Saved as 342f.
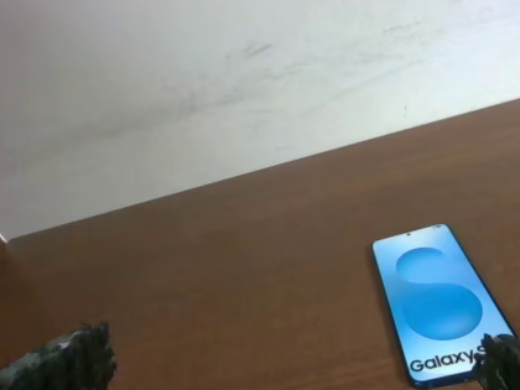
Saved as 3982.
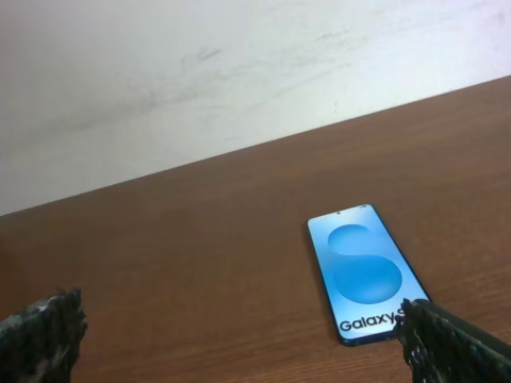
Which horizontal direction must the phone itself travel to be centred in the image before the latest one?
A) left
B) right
A

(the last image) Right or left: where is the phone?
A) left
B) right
B

